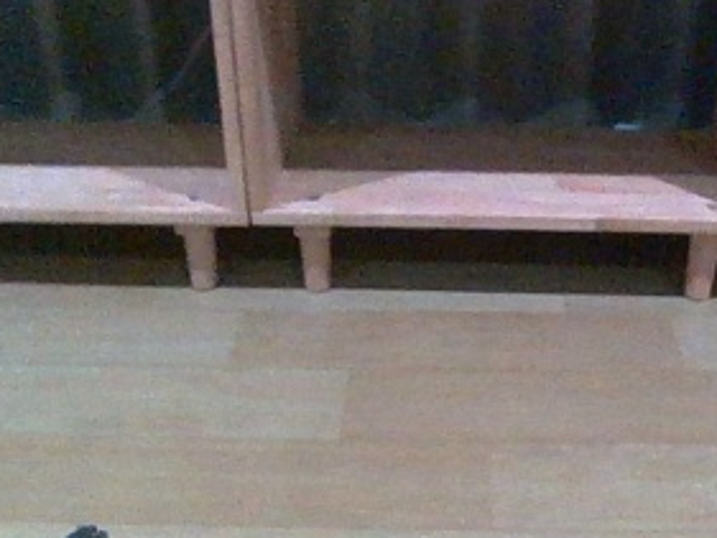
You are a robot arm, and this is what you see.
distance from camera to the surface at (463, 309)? about 116.0 centimetres
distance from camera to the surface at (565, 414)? about 98.0 centimetres
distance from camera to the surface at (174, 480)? about 91.8 centimetres
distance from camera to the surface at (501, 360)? about 106.5 centimetres
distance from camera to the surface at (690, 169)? about 127.0 centimetres
